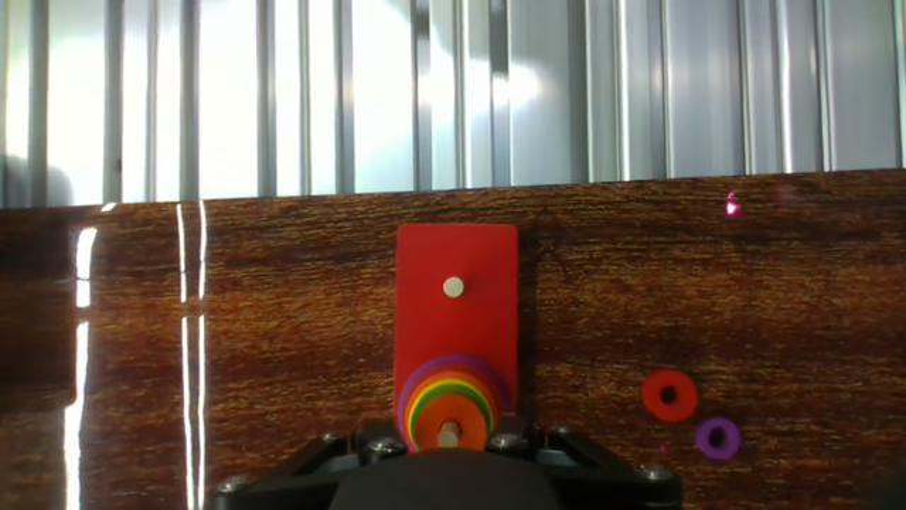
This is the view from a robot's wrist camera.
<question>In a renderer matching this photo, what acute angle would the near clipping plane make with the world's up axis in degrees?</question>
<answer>about 86°</answer>
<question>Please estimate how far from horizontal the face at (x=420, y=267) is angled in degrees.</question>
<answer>about 3°</answer>
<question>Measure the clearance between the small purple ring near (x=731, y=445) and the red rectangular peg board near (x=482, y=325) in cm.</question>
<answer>about 9 centimetres</answer>
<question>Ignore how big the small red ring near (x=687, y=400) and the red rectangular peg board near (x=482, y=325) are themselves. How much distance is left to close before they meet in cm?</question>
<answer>about 6 centimetres</answer>
